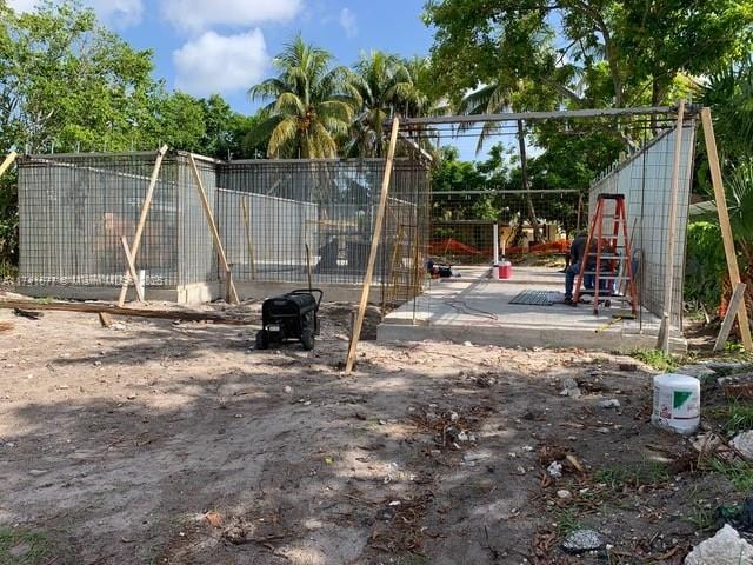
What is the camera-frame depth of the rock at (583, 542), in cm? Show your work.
Edge pixels: (561, 545), (604, 538)
True size across the view ≈ 20.5 cm
Apparent size = √((604 − 561)² + (545 − 538)²) = 44 px
Focal length ≈ 650 px
Distance = focal length × true size ÷ apparent size = 650 × 20.5 ÷ 44 = 302.8 cm
